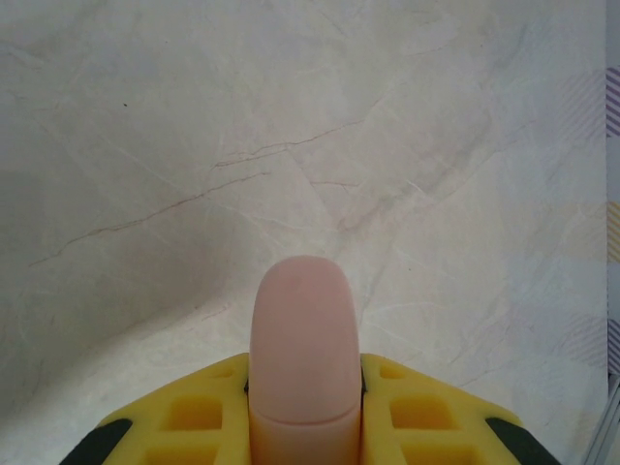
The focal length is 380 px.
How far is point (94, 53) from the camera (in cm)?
9.6
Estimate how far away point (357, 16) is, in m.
0.16
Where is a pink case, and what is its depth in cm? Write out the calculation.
Location: (303, 320)
Endpoints: (249, 360), (359, 360)
Apparent span = 359 - 249 = 110 px
Actual span ≈ 2.0 cm
Depth = focal length · actual span / apparent span = 380 · 2.0 / 110 = 6.9 cm
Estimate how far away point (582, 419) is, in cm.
43.2
